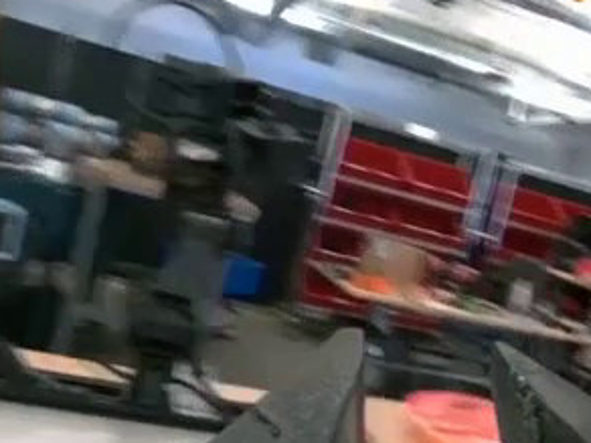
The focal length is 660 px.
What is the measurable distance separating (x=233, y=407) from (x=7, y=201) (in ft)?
6.488

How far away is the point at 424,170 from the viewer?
4.307 metres

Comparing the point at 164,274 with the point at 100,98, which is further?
the point at 100,98

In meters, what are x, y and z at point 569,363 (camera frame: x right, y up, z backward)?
(1.564, -0.807, -3.574)

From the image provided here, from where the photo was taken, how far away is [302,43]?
15.656 feet

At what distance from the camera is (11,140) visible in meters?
2.636

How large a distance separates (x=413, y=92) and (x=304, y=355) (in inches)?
88.39

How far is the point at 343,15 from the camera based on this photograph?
4708mm

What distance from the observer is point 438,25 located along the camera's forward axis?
15.094ft

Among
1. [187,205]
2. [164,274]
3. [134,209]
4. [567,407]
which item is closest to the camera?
[567,407]

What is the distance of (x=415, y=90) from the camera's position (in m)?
4.874

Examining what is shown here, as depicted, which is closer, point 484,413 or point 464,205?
point 484,413

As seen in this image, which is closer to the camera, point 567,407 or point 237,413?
point 567,407

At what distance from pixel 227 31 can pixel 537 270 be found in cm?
271.4

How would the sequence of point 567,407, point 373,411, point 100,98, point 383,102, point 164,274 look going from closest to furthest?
point 567,407, point 373,411, point 164,274, point 100,98, point 383,102

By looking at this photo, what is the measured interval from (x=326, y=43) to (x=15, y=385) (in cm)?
438.6

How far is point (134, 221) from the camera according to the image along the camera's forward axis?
3114 millimetres

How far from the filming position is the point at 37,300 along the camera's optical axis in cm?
278.1

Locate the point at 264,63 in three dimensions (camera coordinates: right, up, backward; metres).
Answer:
(-0.212, 1.118, -4.718)

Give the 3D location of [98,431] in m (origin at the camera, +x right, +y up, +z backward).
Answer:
(-0.206, -0.222, -0.700)

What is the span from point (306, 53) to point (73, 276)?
2702 mm

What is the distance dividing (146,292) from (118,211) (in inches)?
86.61

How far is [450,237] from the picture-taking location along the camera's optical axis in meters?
4.298
